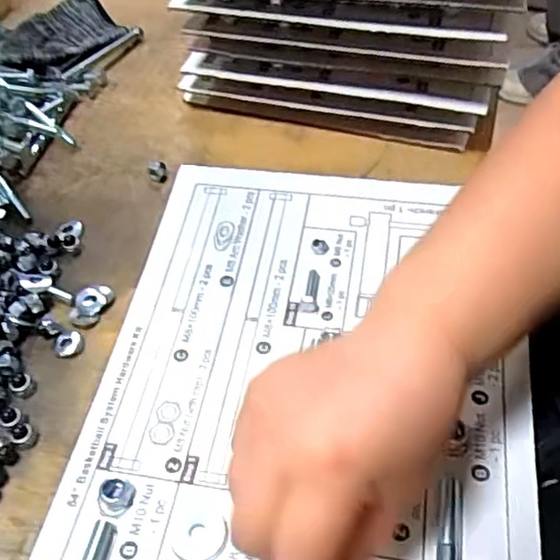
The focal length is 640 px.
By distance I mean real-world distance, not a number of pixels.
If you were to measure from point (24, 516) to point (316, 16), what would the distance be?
14.68 inches

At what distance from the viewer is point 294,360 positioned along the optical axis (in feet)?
0.90

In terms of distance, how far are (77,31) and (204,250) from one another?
31.0 centimetres

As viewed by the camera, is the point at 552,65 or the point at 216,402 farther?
the point at 552,65

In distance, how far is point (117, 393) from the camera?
365 mm

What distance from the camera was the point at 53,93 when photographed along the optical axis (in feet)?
1.85

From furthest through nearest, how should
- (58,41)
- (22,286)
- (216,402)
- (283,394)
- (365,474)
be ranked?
(58,41), (22,286), (216,402), (283,394), (365,474)

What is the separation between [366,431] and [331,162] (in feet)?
1.02

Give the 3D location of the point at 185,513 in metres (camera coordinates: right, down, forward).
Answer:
(-0.048, 0.118, 0.318)

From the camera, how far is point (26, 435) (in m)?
0.35

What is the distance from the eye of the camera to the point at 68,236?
0.44 metres

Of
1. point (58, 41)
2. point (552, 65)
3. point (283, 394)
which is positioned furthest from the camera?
point (552, 65)

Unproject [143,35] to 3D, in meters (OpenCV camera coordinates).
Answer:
(-0.134, -0.239, 0.628)

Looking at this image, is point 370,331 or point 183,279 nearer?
point 370,331

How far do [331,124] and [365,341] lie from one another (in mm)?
292

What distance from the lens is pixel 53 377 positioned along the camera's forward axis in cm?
38.0

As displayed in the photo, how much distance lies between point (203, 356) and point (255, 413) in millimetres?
130

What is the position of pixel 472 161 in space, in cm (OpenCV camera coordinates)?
(14.7, -9.0, 49.0)

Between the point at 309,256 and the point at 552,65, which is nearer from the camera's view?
the point at 309,256

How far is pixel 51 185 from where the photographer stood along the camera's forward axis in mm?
499

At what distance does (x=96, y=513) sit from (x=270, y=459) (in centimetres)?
13.1

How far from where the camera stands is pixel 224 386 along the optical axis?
36.5cm

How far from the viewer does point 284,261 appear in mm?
420
